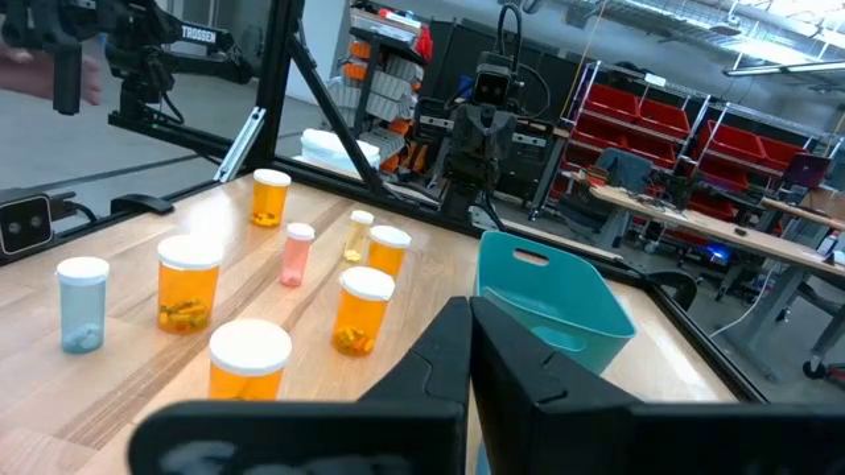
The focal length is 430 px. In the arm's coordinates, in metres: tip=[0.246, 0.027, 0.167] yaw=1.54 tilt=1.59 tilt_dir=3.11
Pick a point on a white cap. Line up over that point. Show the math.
White cap: at (251, 345)
Spot straight below the gripper: below the picture
Error right in the picture ~ -0.084 m
Error up in the picture ~ 0.114 m
Picture right, in the arm's axes = (cos(yaw), sin(yaw)) = (cos(1.54), sin(1.54)) = (0.031, 1.000)
Picture up, in the arm's axes = (-sin(yaw), cos(yaw)) = (-1.000, 0.031)
Move = error right * picture right + error up * picture up = -0.084 * (0.031, 1.000) + 0.114 * (-1.000, 0.031) = (-0.117, -0.080) m
Goal = tip + move = (0.246, 0.027) + (-0.117, -0.080) = (0.129, -0.053) m
Length of the move = sqrt((-0.117)**2 + (-0.080)**2) = 0.142 m
Already lined up (within 0.02 m)? 0.142 >= 0.02, so no
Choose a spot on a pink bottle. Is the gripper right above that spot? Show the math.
Pink bottle: at (300, 231)
Spot straight below the gripper: below the picture
Error right in the picture ~ -0.106 m
Error up in the picture ~ 0.303 m
Picture right, in the arm's axes = (cos(yaw), sin(yaw)) = (cos(1.54), sin(1.54)) = (0.031, 1.000)
Picture up, in the arm's axes = (-sin(yaw), cos(yaw)) = (-1.000, 0.031)
Move = error right * picture right + error up * picture up = -0.106 * (0.031, 1.000) + 0.303 * (-1.000, 0.031) = (-0.306, -0.097) m
Goal = tip + move = (0.246, 0.027) + (-0.306, -0.097) = (-0.060, -0.070) m
Length of the move = sqrt((-0.306)**2 + (-0.097)**2) = 0.321 m
Lined up (within 0.02 m)? 0.321 >= 0.02, so no
